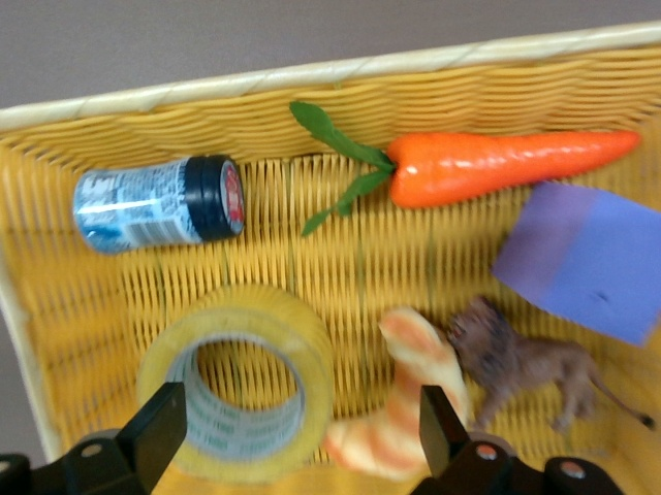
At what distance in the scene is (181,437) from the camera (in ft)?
0.48

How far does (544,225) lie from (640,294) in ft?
0.18

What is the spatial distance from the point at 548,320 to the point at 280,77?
0.714 ft

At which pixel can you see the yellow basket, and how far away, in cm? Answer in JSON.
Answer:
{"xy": [310, 77], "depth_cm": 17.6}

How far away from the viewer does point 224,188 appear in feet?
0.68

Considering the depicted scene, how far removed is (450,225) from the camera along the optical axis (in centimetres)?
24.8

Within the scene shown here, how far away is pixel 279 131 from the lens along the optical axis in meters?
0.21

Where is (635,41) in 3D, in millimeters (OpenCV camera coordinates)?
(129, -89, 170)

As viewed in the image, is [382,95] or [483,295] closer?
[382,95]

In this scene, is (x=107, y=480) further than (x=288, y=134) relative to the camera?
No

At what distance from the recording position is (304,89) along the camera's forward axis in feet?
0.60

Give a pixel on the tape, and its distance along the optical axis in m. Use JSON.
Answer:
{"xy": [240, 385], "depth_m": 0.282}

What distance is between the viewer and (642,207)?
182 mm

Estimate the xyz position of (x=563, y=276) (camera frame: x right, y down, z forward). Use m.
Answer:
(0.111, 0.013, 0.191)

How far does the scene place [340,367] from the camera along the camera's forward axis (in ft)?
0.89

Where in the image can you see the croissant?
(412,413)

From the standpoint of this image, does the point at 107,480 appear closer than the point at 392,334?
Yes

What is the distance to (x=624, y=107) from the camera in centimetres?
21.0

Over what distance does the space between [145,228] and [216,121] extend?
2.64 inches

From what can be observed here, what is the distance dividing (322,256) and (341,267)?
1.4cm
